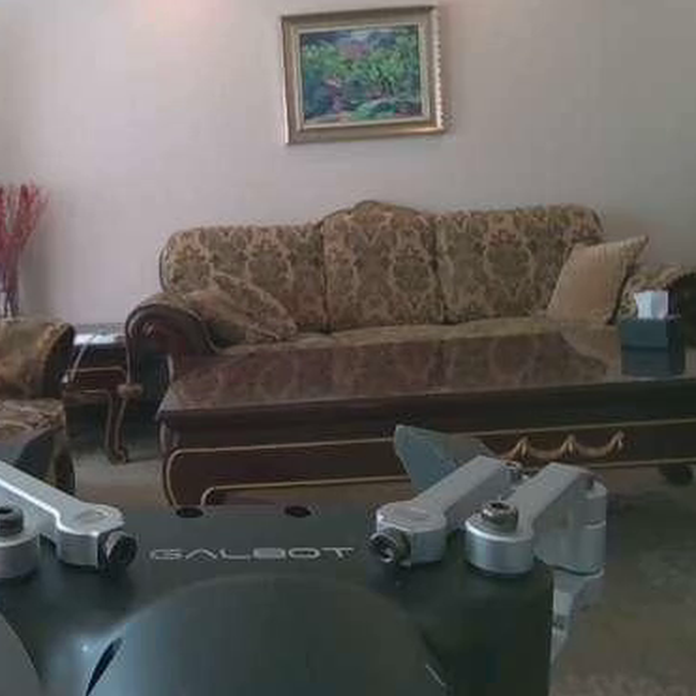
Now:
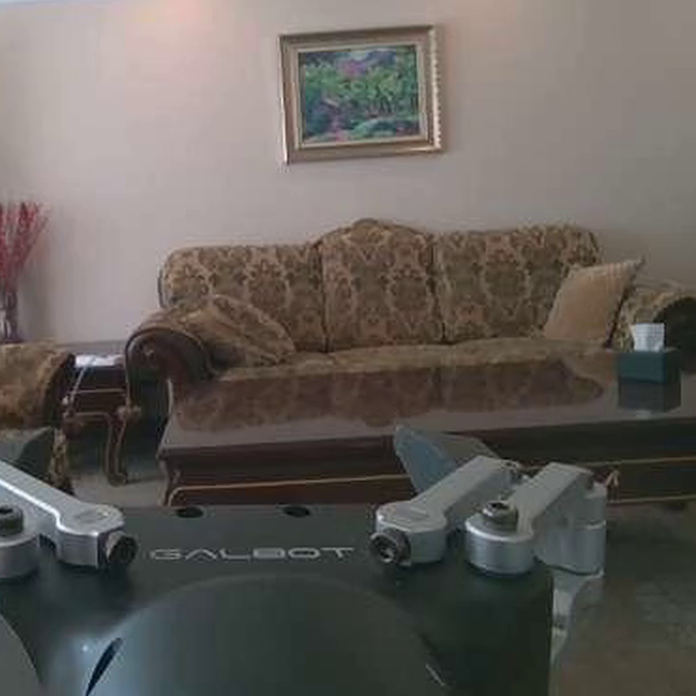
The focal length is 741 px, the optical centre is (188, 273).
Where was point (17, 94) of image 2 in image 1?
[18, 76]
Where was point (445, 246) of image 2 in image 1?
[448, 226]
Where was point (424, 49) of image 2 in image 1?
[427, 30]
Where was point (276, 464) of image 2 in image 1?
[276, 426]
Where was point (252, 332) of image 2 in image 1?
[253, 310]
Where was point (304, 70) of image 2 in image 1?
[306, 51]
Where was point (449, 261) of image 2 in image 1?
[451, 242]
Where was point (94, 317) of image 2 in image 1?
[95, 299]
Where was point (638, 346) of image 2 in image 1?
[643, 314]
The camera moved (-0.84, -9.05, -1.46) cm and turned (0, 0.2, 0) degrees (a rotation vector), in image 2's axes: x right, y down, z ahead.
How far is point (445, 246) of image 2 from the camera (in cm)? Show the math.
Same point in image 1: (448, 226)
Lens distortion: small
Without the rotation = (448, 226) rotated by (0, -0.2, 0) degrees = (445, 226)
Parallax in y = 226 − 246 = -20 px
Pixels from centre = 226 − 273 = -47 px
Depth = (focal length × move down − pixels from centre × move ahead) / parallax = (741 × (-9.05) − (-47) × (-1.46)) / (-20) = (-6706.05 − 68.62) / (-20) = -6774.67 / (-20) = 338.7 cm
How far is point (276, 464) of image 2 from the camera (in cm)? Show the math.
Same point in image 1: (276, 426)
Lens distortion: small
Without the rotation = (276, 426) rotated by (0, -0.2, 0) degrees = (273, 426)
Parallax in y = 426 − 464 = -38 px
Pixels from centre = 426 − 273 = 153 px
Depth = (focal length × move down − pixels from centre × move ahead) / parallax = (741 × (-9.05) − 153 × (-1.46)) / (-38) = (-6706.05 − (-223.38)) / (-38) = -6482.67 / (-38) = 170.6 cm
